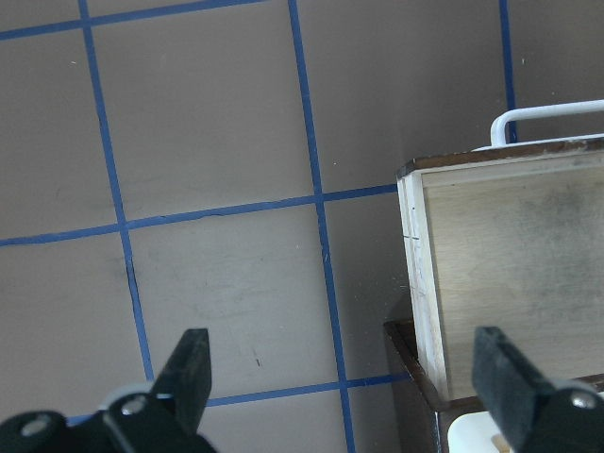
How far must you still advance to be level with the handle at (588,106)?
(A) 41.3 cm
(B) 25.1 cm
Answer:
(B)
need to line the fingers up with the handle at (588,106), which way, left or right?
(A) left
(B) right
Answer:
(B)
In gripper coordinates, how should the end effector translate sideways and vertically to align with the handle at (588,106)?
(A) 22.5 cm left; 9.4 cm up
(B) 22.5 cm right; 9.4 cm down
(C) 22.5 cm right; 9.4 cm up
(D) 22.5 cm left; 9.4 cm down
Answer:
(C)
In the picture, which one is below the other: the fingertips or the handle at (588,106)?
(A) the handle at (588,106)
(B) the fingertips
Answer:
(B)
